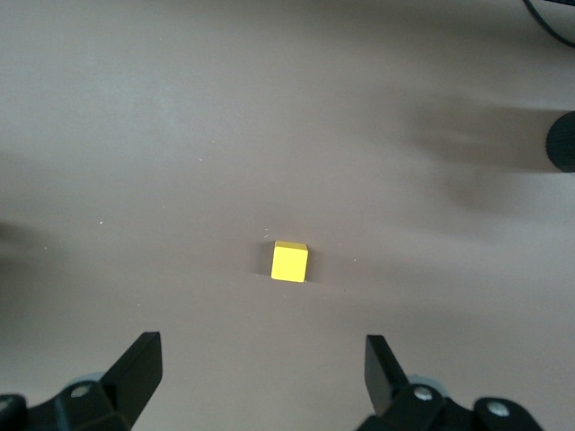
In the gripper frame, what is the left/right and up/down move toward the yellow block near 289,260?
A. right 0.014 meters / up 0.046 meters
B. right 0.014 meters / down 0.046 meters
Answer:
B. right 0.014 meters / down 0.046 meters
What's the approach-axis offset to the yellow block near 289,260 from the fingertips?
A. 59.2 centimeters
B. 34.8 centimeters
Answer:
B. 34.8 centimeters
